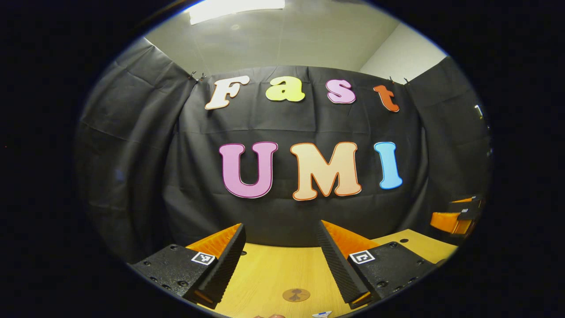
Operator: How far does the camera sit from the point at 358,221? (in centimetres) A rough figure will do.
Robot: 59 centimetres
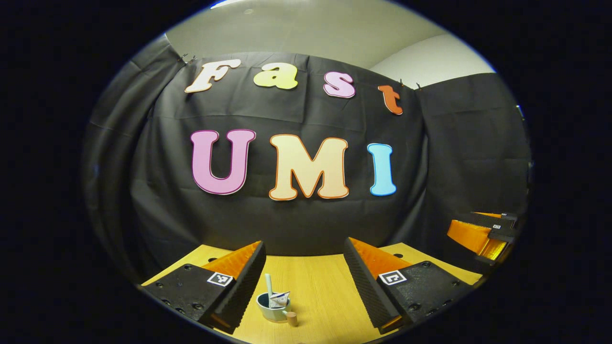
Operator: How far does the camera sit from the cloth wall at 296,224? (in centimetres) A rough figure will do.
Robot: 62 centimetres
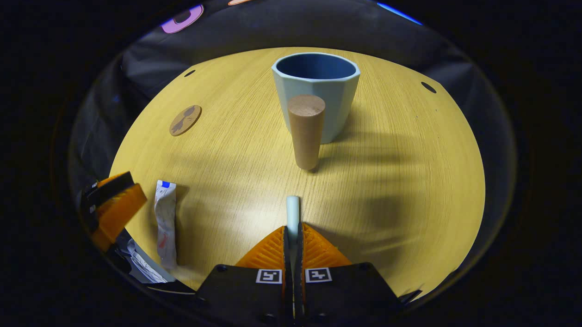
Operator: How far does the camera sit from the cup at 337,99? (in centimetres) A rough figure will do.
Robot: 11 centimetres
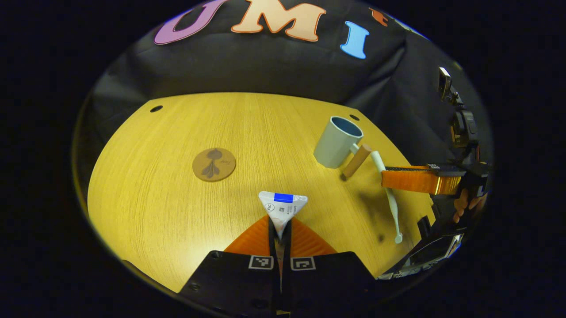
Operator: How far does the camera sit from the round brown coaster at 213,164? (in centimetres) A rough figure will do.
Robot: 24 centimetres
